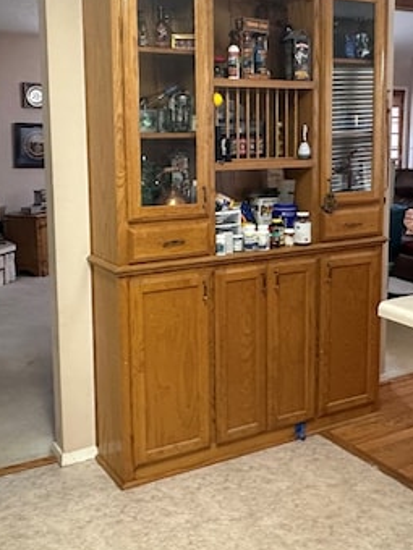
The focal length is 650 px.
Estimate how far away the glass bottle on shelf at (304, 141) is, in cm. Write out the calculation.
Opposite edges: (304, 124), (304, 159)
Real size ≈ 16.1 cm
Apparent size = 159 − 124 = 35 px
Depth = focal length × real size ÷ apparent size = 650 × 16.1 ÷ 35 = 299.0 cm
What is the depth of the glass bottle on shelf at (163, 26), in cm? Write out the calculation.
Opposite edges: (162, 6), (162, 47)
Real size ≈ 16.6 cm
Apparent size = 47 − 6 = 41 px
Depth = focal length × real size ÷ apparent size = 650 × 16.6 ÷ 41 = 263.2 cm
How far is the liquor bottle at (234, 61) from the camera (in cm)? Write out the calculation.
Opposite edges: (233, 43), (233, 79)
Real size ≈ 15.9 cm
Apparent size = 79 − 43 = 36 px
Depth = focal length × real size ÷ apparent size = 650 × 15.9 ÷ 36 = 287.1 cm
